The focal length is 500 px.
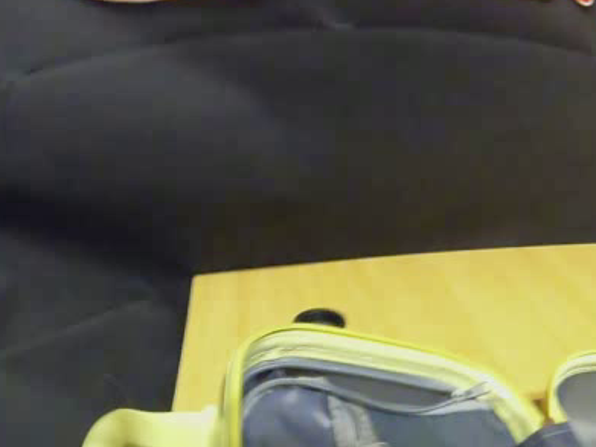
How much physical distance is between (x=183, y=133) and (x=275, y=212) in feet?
0.457

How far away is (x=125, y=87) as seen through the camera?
43.8 cm

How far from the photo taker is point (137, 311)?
543mm

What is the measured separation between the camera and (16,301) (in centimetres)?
47.0

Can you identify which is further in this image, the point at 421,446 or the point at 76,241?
the point at 76,241

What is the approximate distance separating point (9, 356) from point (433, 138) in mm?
561

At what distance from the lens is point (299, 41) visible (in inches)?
17.72

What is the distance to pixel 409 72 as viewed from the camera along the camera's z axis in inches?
19.00

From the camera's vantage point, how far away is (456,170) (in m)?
0.547

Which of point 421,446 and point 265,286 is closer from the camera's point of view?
point 421,446

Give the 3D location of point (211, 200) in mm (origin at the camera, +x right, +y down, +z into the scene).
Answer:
(-92, -28, 517)

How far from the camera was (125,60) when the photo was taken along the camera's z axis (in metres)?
0.425

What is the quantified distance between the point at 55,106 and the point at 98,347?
321 millimetres

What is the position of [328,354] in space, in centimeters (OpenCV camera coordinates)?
(2.0, 8.4, 27.4)

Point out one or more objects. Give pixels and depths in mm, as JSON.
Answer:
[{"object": "wooden table", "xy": [500, 292], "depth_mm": 532}]

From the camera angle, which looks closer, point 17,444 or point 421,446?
point 421,446

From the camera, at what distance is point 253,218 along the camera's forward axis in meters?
0.538

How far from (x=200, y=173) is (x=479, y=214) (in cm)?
34.2
